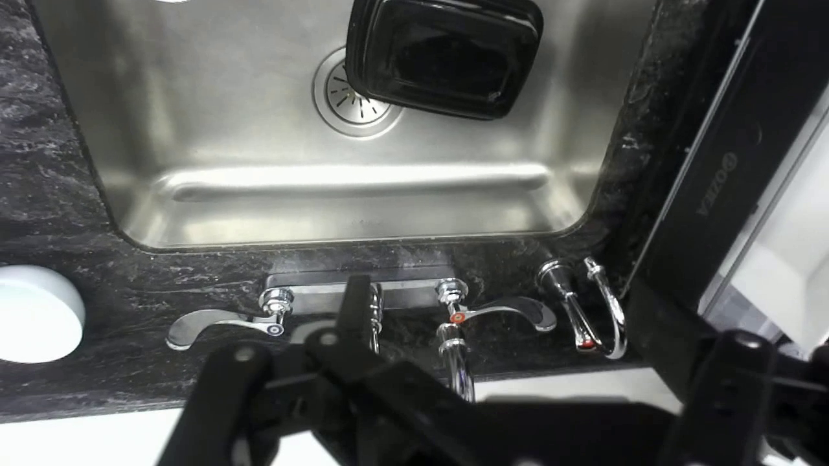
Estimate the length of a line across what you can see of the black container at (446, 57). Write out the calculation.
Physical size ≈ 20.7 cm
Edges: (344, 60), (534, 60)
Apparent size = 534 − 344 = 190 px
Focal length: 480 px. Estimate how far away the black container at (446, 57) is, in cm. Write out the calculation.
Distance from the camera = focal length × physical size ÷ apparent size = 480 × 20.7 ÷ 190 = 52.3 cm
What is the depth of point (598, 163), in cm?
55.9
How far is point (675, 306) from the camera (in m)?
0.14
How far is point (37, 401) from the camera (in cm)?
64.0
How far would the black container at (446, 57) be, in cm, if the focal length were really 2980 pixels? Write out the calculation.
Distance from the camera = focal length × physical size ÷ apparent size = 2980 × 20.7 ÷ 190 = 324.7 cm
